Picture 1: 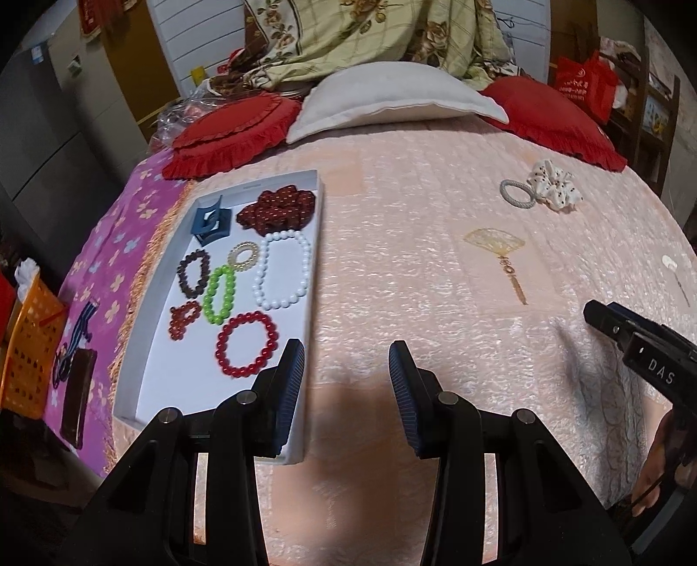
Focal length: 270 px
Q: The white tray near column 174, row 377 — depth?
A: Around 9.0 in
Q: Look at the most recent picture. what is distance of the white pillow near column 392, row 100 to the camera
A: Around 15.6 in
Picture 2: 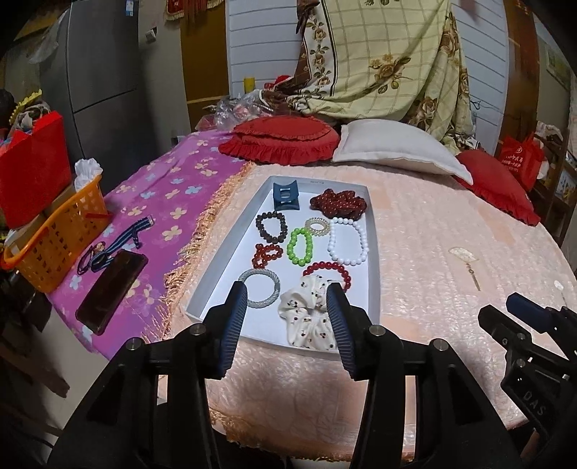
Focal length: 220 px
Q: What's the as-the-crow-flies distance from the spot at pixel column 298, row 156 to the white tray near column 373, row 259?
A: Around 14.5 in
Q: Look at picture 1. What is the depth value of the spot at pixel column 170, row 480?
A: Around 1.8 in
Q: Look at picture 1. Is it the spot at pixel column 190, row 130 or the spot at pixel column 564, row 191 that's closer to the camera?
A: The spot at pixel column 564, row 191
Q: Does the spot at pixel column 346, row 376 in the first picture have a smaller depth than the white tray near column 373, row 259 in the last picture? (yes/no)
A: Yes
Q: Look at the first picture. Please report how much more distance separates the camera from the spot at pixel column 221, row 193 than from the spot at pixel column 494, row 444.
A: Around 12.0 in
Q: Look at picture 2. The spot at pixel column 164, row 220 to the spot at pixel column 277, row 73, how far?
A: Around 44.2 in
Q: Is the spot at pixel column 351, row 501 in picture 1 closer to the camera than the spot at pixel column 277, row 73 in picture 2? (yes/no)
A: Yes
